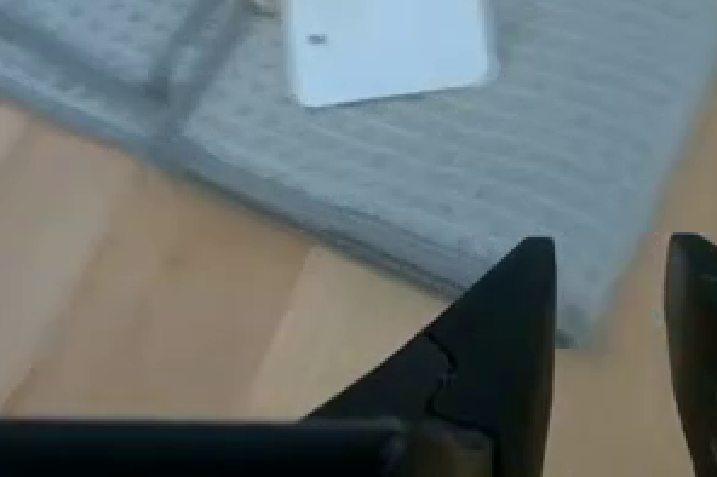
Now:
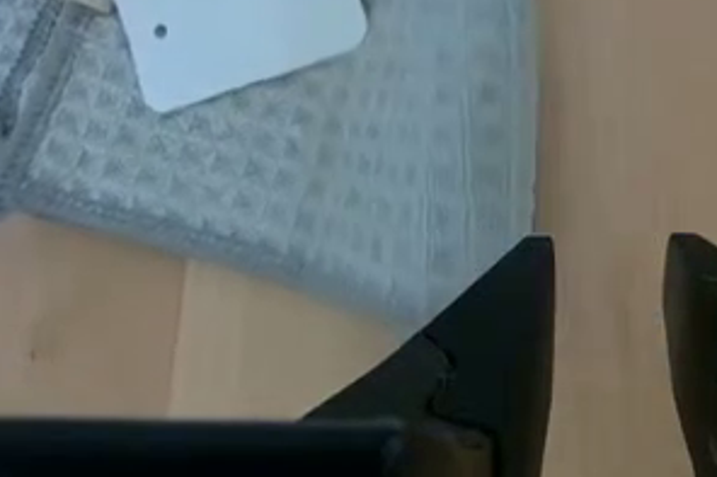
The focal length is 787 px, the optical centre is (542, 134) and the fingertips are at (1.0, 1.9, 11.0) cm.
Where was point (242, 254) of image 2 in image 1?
[359, 224]
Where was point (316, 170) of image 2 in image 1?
[433, 170]
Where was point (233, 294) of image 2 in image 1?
[345, 267]
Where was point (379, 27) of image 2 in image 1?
[510, 74]
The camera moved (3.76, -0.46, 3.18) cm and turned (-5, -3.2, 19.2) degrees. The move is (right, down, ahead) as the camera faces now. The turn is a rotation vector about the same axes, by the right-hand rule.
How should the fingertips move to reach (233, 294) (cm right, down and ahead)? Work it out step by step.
Match in image 1: (345, 267)
Lens distortion: small
With the camera's turn undone = (345, 267) rotated by (5, 3.2, -19.2) degrees = (435, 246)
Parallax in x = 435 - 233 = 202 px
Pixels from centre = 435 - 542 = -107 px
Depth = (focal length · move right - pixels from centre · move ahead) / parallax = (787 · 3.76 - (-107) · 3.18) / 202 = (2959.12 - (-340.26)) / 202 = 3299.38 / 202 = 16.3 cm
Right of the camera = (x - centre x) · depth / focal length = (233 - 542) · 16.3 / 787 = -6.4 cm
Down from the camera = (y - centre y) · depth / focal length = (294 - 134) · 16.3 / 787 = 3.3 cm
From the fingertips = (right, down, depth) - fingertips = (-6.4, 3.3, 16.3) - (1.0, 1.9, 11.0) = (-7.4, 1.4, 5.3) cm
Would the fingertips close on that exact spot? no
